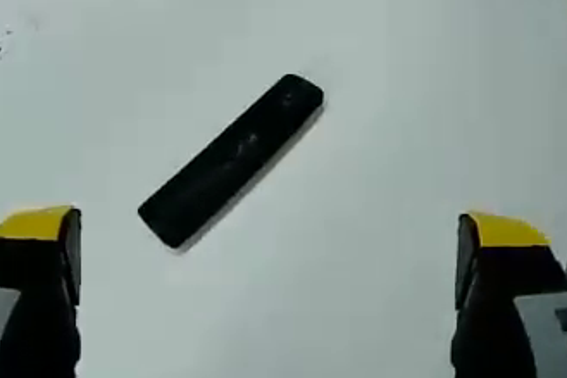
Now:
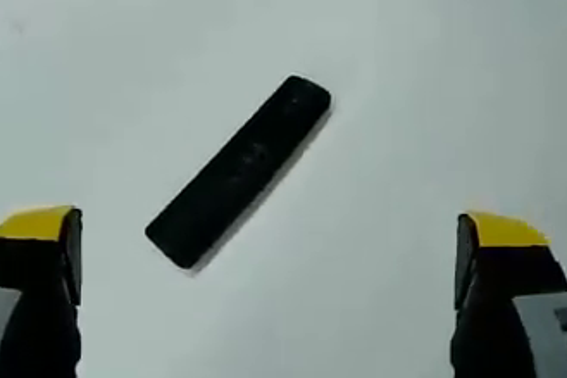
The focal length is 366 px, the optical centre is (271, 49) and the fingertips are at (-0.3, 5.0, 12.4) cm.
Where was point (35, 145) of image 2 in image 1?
[41, 134]
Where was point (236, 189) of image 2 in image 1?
[228, 174]
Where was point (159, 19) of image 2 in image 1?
[168, 19]
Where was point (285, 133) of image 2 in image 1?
[278, 126]
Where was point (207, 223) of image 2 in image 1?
[199, 204]
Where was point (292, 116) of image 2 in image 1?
[285, 110]
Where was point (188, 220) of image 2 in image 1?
[180, 200]
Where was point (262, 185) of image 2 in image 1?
[254, 171]
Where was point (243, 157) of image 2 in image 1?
[237, 145]
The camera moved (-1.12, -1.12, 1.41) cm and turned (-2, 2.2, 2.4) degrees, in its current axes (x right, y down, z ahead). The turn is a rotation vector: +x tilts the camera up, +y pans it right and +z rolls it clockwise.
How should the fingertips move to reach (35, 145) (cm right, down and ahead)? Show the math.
Match in image 1: (41, 134)
Lens distortion: too large to triangulate
Estimated depth: about 25.4 cm
Right of the camera: about -19.9 cm
Down from the camera: about 8.1 cm
From the fingertips = (right, down, depth) - fingertips = (-19.9, 8.1, 25.4) - (-0.3, 5.0, 12.4) = (-19.6, 3.1, 13.0) cm
Between the fingers? no
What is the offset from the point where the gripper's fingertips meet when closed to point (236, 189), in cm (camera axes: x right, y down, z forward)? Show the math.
Match in image 1: (228, 174)
Lens distortion: small
Corrected for the turn = (228, 174) rotated by (2, -2.2, -2.4) degrees = (219, 162)
Shift in y = 162 - 189 = -27 px
Pixels from centre = 162 - 49 = 113 px
Depth = (focal length * move down - pixels from centre * move ahead) / shift = (366 * (-1.12) - 113 * 1.41) / (-27) = (-409.92 - 159.33) / (-27) = -569.25 / (-27) = 21.1 cm
Right of the camera: about -2.1 cm
Down from the camera: about 8.5 cm
From the fingertips = (right, down, depth) - fingertips = (-2.1, 8.5, 21.1) - (-0.3, 5.0, 12.4) = (-1.8, 3.5, 8.7) cm
Between the fingers? no
